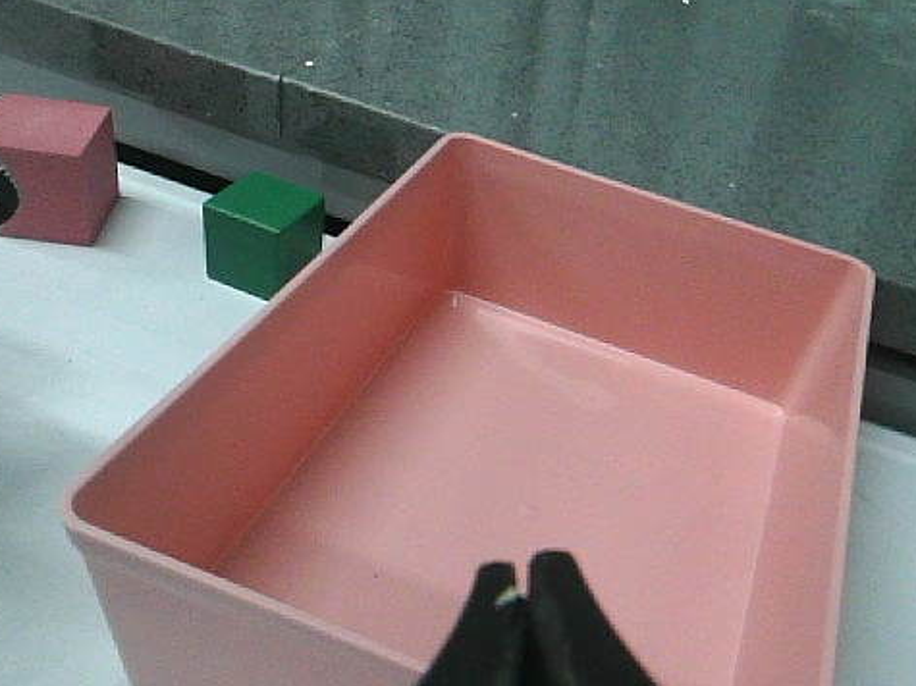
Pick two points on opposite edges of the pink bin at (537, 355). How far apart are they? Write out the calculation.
Real size ≈ 25.8 cm
Edge pixels: (133, 428), (848, 500)
Size in pixels = √((848 - 133)² + (500 - 428)²) = 719 px
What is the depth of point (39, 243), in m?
0.55
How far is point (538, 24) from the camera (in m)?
0.70
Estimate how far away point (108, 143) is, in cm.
56.2
